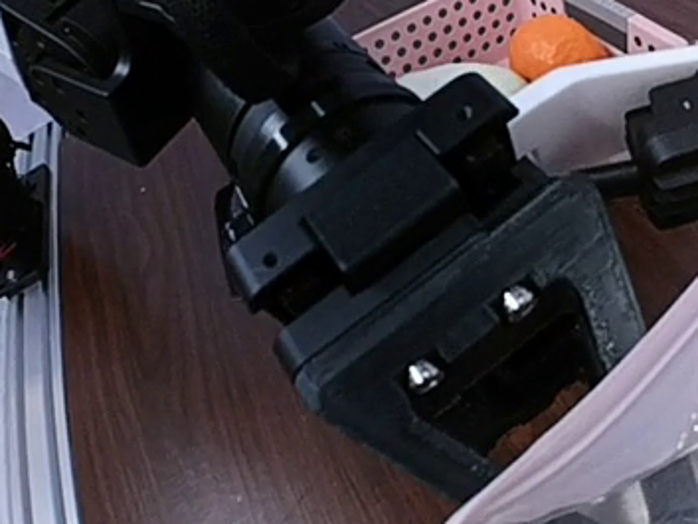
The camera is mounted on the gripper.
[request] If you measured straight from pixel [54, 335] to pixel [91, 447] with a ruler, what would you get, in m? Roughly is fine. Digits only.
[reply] 0.13
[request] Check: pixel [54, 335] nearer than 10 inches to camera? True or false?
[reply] False.
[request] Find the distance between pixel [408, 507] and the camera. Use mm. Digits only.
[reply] 338
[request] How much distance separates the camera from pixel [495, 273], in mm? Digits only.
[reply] 118
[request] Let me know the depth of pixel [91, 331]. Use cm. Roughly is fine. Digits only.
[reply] 52
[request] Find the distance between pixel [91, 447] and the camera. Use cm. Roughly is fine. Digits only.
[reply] 44
